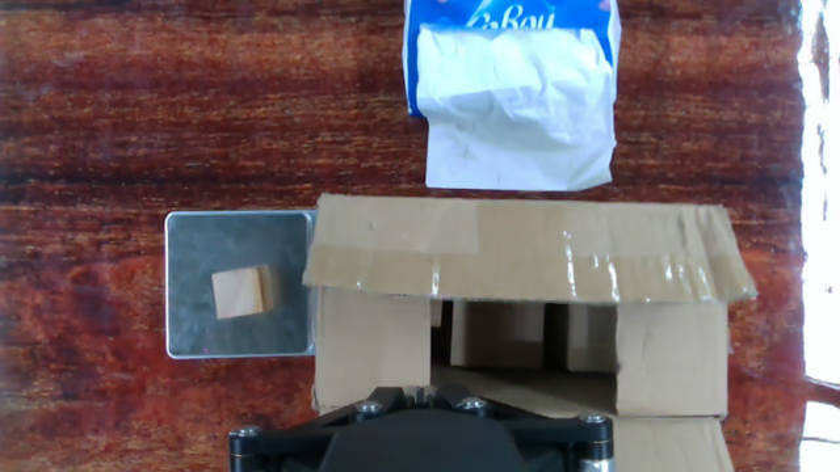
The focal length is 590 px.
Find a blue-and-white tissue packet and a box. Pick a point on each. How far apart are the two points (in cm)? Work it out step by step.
Blue-and-white tissue packet: pixel (512, 59), depth ≈ 39.9 cm
Box: pixel (639, 257), depth ≈ 29.2 cm
Offset in the image plane ≈ 13.9 cm
Depth offset = 39.9 − 29.2 = 10.7 cm
Distance = √(offset in the image plane² + depth offset²) = √(13.9² + 10.7²) = 17.5 cm
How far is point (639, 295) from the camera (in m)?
0.281
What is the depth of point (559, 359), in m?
0.401
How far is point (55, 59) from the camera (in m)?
0.446
